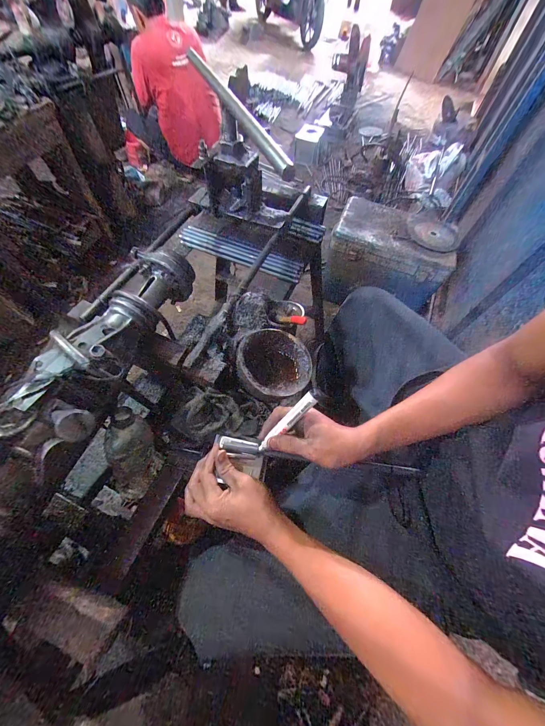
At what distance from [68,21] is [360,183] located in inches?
63.40

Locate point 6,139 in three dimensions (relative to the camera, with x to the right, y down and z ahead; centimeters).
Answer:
(-111.9, -94.0, 113.5)

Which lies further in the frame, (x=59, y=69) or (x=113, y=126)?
(x=113, y=126)

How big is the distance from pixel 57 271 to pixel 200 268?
65.1 centimetres

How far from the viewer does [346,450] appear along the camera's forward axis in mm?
351

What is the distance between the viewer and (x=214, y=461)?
0.37 metres

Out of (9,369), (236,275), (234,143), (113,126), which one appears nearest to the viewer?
(234,143)

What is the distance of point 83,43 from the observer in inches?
47.11

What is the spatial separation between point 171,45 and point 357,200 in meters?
1.44

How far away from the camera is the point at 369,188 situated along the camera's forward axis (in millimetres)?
1809

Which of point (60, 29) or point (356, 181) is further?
point (356, 181)

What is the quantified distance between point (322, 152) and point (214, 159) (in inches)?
86.70

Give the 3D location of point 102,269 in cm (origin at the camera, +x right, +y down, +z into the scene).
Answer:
(-87.4, -48.3, 139.2)

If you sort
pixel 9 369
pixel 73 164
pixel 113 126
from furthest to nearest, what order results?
pixel 113 126, pixel 73 164, pixel 9 369

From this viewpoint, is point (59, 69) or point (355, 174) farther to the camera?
point (355, 174)

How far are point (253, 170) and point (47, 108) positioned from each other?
4.394 feet

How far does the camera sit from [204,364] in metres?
0.43

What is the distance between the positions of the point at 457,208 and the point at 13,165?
2115mm

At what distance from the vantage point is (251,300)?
0.49m

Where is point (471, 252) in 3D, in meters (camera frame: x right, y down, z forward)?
(0.802, -0.447, 1.087)

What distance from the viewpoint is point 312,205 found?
0.63m

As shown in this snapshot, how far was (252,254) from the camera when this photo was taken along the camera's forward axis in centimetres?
63.5

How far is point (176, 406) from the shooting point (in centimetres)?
43.4
